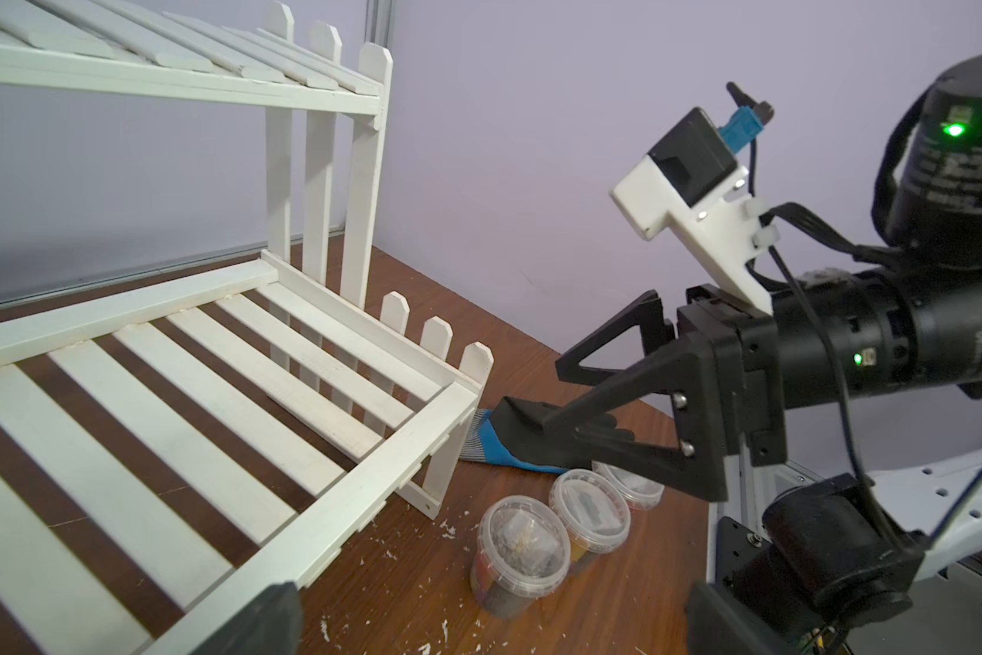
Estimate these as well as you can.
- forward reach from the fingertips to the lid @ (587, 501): 7.6 inches.
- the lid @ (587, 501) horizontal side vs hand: Right.
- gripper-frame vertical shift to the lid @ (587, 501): Down by 6.3 inches.
